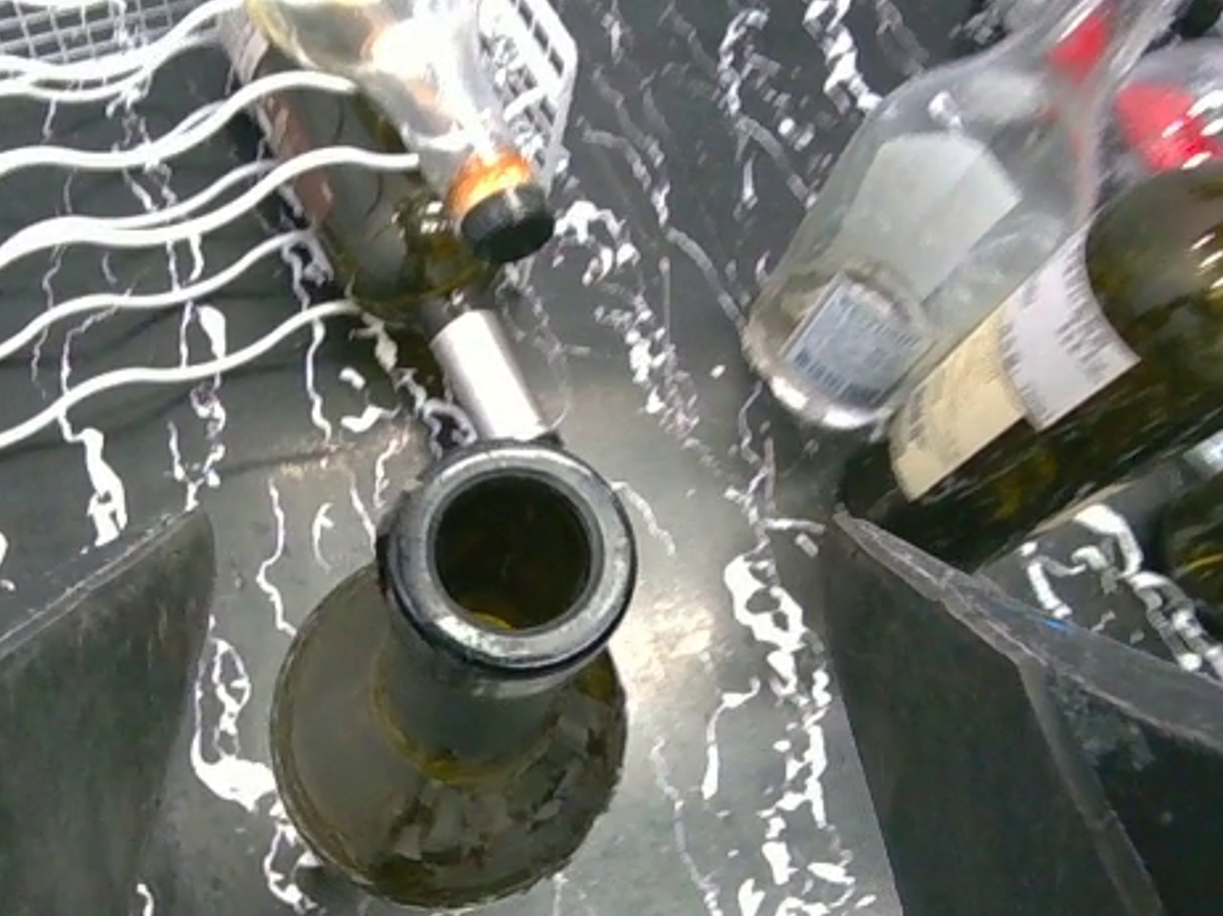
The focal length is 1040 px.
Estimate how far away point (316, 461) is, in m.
0.432
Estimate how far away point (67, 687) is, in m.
0.102
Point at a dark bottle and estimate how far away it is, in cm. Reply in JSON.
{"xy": [1203, 289], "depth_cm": 27.9}
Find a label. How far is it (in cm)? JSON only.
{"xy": [861, 340], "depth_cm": 41.3}
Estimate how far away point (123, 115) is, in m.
0.495
